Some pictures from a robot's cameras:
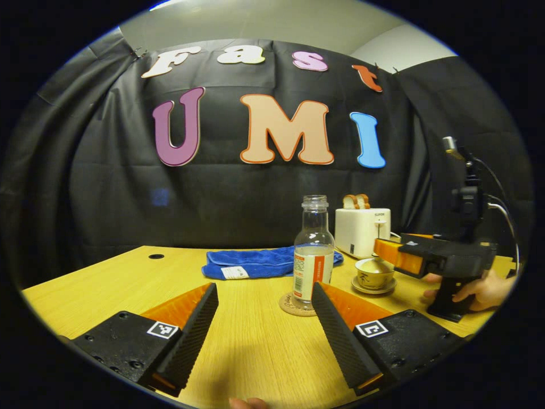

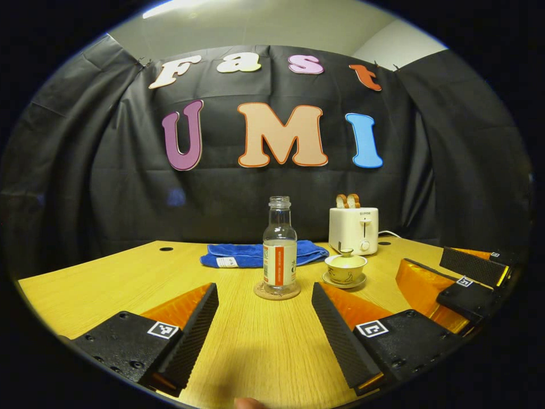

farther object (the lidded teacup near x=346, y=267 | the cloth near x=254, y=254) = the cloth
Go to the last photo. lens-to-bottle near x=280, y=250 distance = 28 cm
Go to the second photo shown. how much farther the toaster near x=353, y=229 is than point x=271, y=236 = 18 cm
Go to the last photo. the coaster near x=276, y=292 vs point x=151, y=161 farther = point x=151, y=161
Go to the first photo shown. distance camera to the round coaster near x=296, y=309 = 24 cm
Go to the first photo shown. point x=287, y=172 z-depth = 61 cm
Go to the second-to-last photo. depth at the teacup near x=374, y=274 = 25 cm
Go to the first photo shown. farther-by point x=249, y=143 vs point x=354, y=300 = 47 cm
